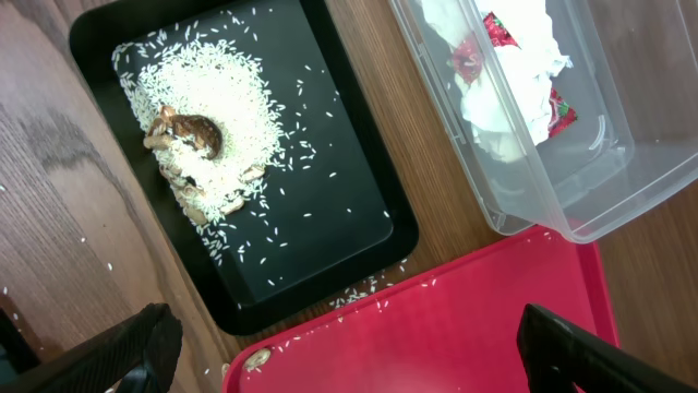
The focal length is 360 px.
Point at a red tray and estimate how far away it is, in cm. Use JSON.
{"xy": [422, 338], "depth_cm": 36.5}
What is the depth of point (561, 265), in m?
0.388
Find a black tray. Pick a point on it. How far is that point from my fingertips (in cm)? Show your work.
Where the fingertips would meet: at (345, 322), depth ≈ 9.5 cm
Black tray: at (345, 245), depth ≈ 34.0 cm
Ahead = object depth − fingertip depth = 34.0 − 9.5 = 24.5 cm
Right of the fingertips ≈ -0.3 cm
Down from the fingertips ≈ 1.2 cm
Distance = √(ahead² + right² + down²) = √(24.5² + (-0.3)² + 1.2²) = 24.5 cm
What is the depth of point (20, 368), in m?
0.284
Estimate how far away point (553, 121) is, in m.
0.340
